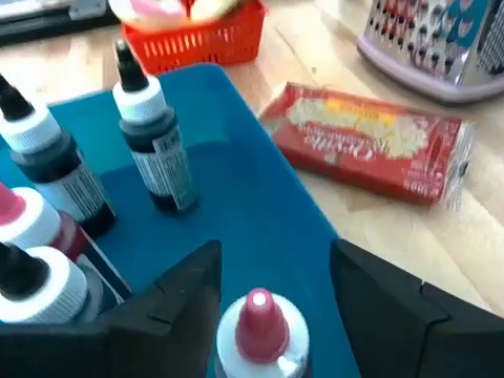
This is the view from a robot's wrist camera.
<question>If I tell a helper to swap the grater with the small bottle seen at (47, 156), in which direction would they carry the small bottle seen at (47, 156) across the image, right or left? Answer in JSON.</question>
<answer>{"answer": "right"}</answer>
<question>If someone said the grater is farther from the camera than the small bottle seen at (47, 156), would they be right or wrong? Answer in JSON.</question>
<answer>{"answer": "right"}</answer>
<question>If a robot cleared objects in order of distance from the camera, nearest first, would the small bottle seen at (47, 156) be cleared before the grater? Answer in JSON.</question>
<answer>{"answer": "yes"}</answer>
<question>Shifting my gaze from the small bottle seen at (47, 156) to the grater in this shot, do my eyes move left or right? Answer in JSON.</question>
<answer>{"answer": "right"}</answer>
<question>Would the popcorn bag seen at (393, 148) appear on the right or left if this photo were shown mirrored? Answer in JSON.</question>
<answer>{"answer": "left"}</answer>
